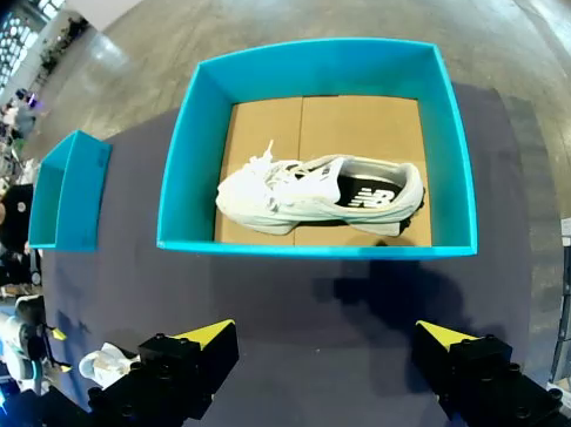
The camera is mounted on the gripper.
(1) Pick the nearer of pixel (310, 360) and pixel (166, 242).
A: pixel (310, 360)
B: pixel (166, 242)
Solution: B
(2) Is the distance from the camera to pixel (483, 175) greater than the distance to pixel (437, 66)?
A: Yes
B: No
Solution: A
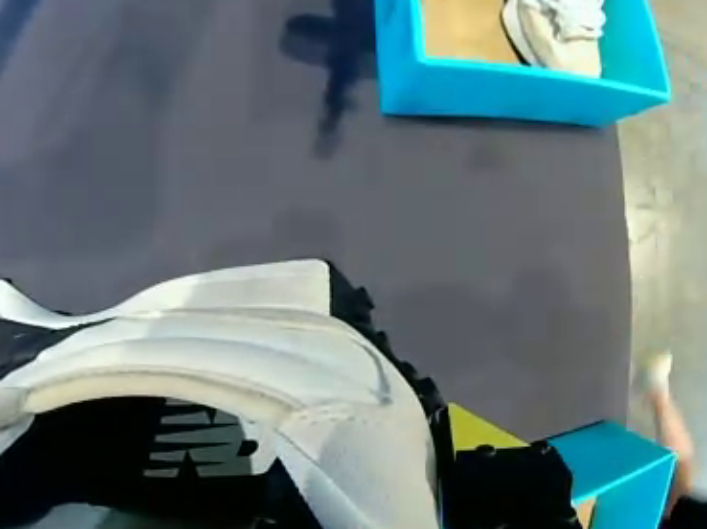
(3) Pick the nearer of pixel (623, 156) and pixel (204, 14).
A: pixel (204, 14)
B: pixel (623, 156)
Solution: A
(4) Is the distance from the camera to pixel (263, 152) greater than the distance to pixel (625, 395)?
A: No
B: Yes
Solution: A
